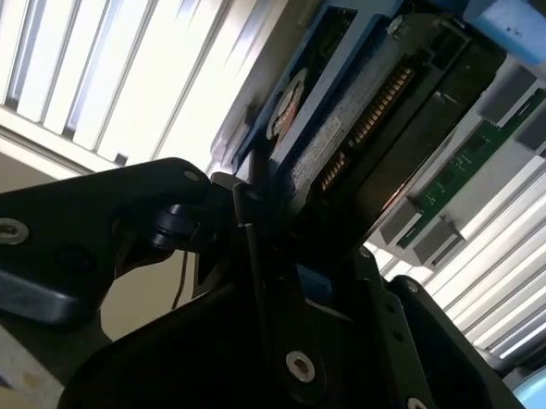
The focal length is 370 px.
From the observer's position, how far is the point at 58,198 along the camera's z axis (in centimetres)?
8.0

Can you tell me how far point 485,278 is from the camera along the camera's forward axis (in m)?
0.33

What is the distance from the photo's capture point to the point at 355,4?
140 mm

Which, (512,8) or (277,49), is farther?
(277,49)

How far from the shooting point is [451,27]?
0.09m

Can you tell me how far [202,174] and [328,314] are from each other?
5.6 centimetres

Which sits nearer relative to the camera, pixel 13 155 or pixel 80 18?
pixel 80 18

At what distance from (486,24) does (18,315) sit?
116 mm

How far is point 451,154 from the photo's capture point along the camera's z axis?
0.26 m

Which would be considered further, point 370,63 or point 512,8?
point 370,63

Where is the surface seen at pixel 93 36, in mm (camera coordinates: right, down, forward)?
(-115, -108, 233)

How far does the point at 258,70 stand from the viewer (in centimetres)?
23.4

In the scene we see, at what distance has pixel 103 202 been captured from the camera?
0.08 m

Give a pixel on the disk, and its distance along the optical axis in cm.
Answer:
(349,142), 10.8 cm

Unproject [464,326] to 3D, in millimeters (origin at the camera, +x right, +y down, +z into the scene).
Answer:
(188, 120, 359)

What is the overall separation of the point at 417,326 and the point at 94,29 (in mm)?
248

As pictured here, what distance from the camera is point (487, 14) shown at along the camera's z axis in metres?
0.08

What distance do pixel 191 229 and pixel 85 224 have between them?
0.03m
